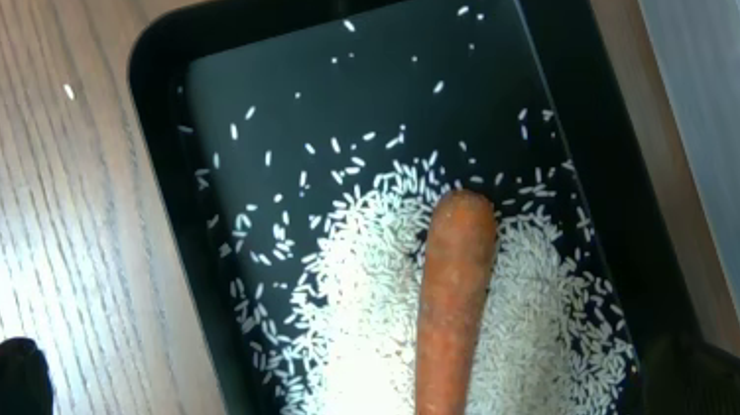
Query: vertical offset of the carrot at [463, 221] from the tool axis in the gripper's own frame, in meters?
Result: The gripper's vertical error to the carrot at [463, 221], expressed in its own frame, is 0.070 m down.
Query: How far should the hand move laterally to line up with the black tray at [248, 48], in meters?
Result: For the black tray at [248, 48]: 0.041 m to the left.
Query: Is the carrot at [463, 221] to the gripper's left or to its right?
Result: The carrot at [463, 221]? right.
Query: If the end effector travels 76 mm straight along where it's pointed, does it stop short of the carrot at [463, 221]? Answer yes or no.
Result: yes
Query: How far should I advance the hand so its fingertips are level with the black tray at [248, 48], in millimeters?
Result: About 200 mm.
